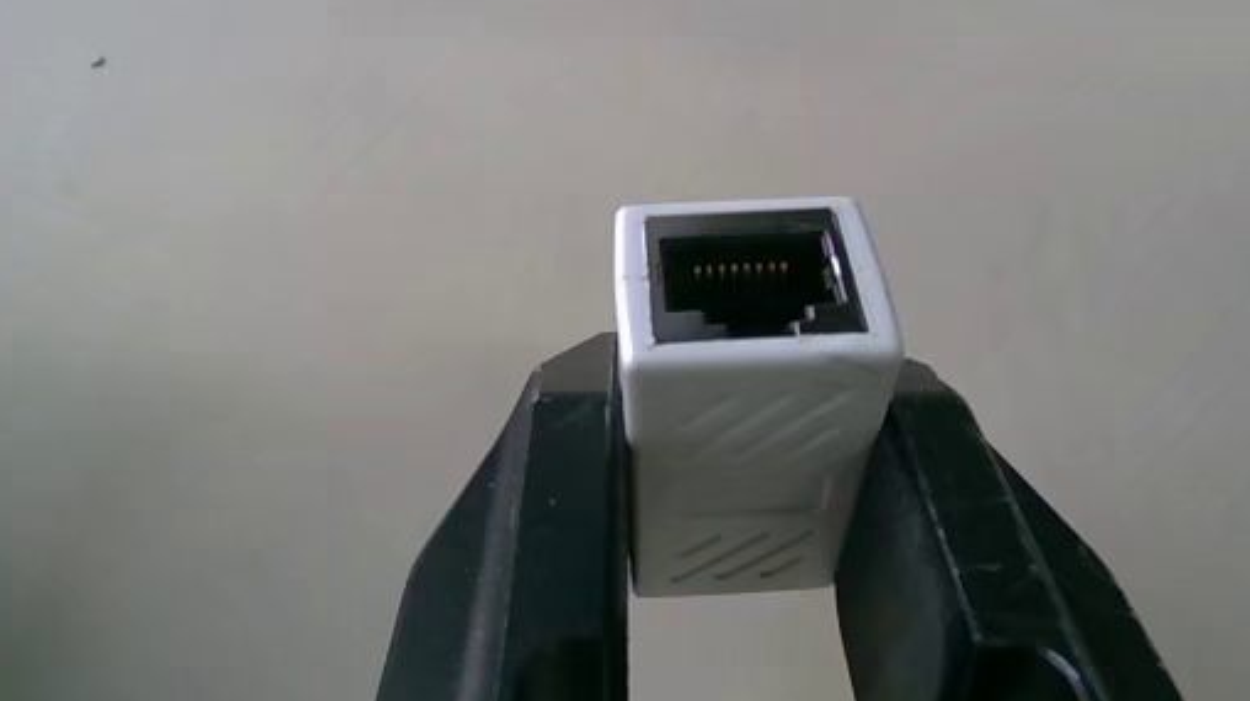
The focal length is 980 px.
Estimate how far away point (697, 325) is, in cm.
7.4
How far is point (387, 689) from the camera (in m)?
0.061
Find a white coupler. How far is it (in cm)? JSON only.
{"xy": [754, 387], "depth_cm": 7.3}
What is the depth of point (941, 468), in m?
0.072
